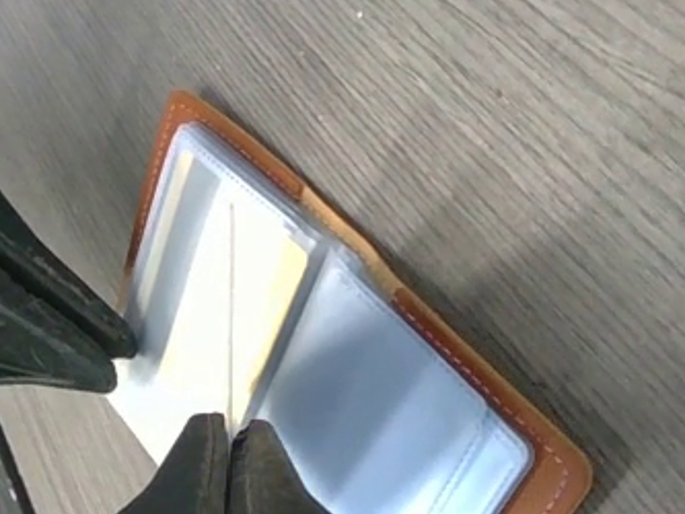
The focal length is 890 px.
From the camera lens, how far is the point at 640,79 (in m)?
0.163

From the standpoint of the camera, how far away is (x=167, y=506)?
0.318ft

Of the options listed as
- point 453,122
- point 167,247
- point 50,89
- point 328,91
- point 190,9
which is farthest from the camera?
point 50,89

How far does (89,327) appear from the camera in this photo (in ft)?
0.827

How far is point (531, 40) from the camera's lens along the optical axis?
0.179 m

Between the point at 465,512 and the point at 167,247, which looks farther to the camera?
the point at 167,247

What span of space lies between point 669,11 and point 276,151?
0.105 m

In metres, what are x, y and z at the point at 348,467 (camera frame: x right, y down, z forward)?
(0.001, 0.048, 0.201)

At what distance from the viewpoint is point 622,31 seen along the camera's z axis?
16.6 cm

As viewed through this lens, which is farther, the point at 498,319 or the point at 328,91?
the point at 328,91

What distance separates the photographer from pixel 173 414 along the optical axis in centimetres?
24.6

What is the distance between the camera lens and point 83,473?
320 mm

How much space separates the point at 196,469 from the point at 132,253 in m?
0.174

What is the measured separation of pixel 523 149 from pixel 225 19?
10.8 cm

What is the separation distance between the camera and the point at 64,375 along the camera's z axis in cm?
24.7

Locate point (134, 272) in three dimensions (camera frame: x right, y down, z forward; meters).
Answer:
(-0.062, 0.005, 0.259)

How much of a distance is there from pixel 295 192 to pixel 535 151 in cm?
6.7

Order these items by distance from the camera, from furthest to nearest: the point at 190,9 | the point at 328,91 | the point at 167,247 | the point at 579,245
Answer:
the point at 190,9, the point at 167,247, the point at 328,91, the point at 579,245

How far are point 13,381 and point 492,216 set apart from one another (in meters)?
0.151

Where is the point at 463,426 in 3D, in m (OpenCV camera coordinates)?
(0.024, 0.034, 0.177)

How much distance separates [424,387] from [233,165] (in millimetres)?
80

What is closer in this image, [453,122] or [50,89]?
[453,122]

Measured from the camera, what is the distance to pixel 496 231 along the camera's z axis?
0.185 metres
